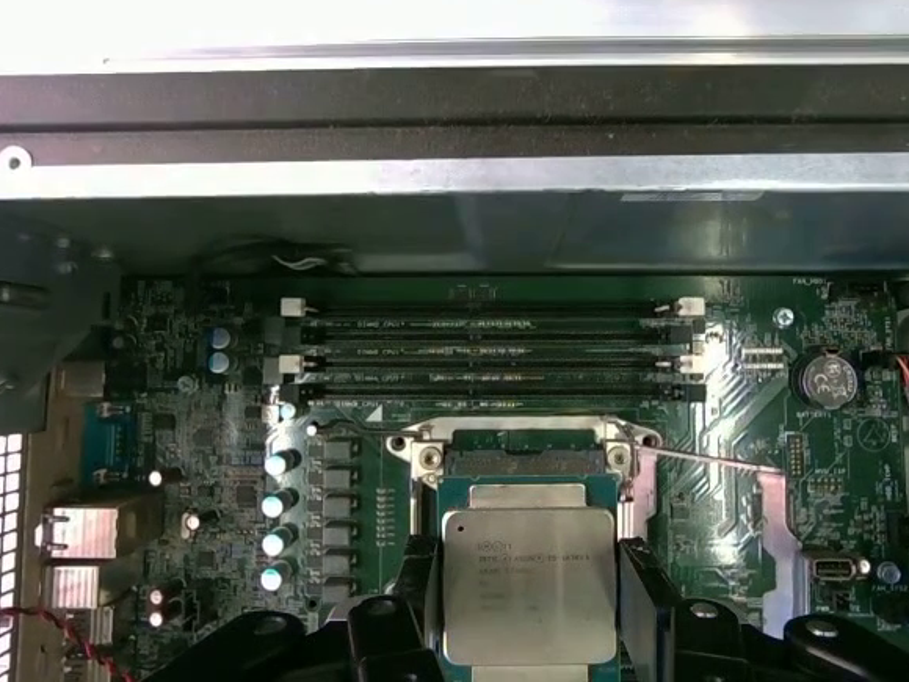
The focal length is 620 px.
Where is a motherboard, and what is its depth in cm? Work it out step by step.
Position in the image: (278, 403)
Edges: (87, 479), (901, 449)
Size in pixels = √((901 − 87)² + (479 − 449)²) = 815 px
Physical size ≈ 30.4 cm
Depth = focal length × physical size ÷ size in pixels = 620 × 30.4 ÷ 815 = 23.1 cm
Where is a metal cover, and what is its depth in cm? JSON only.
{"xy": [528, 573], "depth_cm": 14.1}
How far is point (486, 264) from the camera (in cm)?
22.3
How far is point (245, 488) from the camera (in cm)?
23.2
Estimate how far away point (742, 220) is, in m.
0.16
